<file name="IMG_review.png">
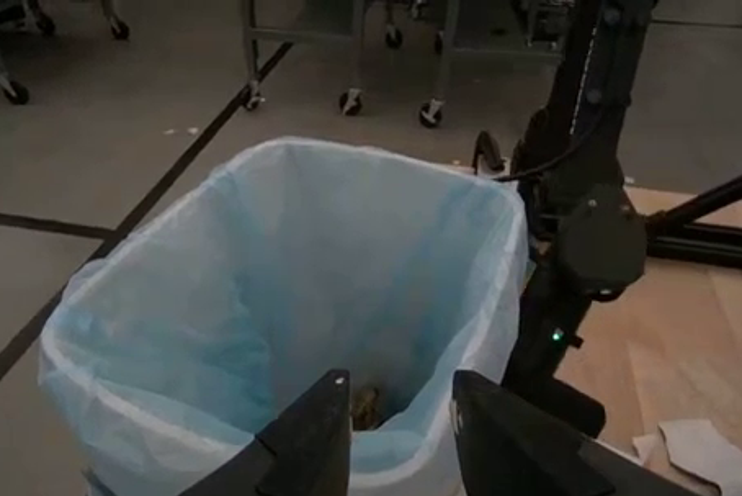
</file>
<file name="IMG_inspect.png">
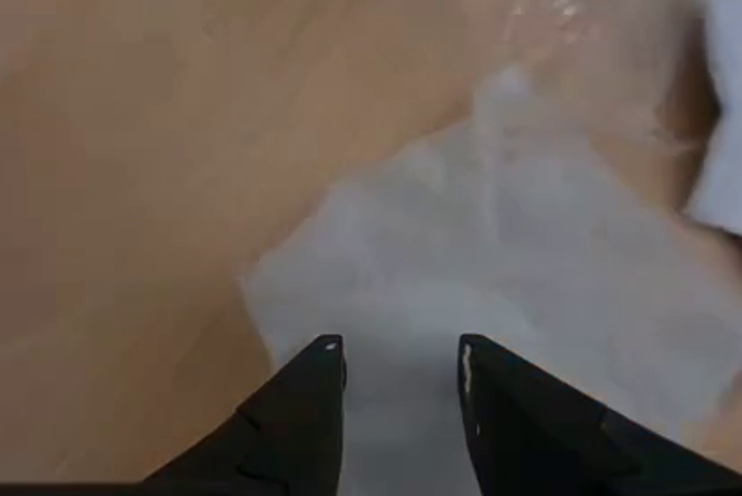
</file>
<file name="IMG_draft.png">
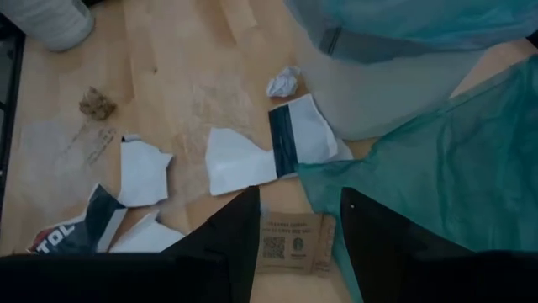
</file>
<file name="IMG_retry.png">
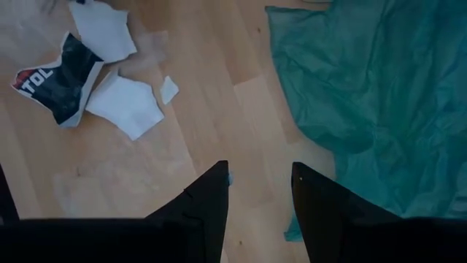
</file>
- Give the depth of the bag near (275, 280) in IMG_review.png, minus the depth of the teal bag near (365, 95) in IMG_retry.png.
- 67mm
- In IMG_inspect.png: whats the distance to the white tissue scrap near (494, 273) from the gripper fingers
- 28mm
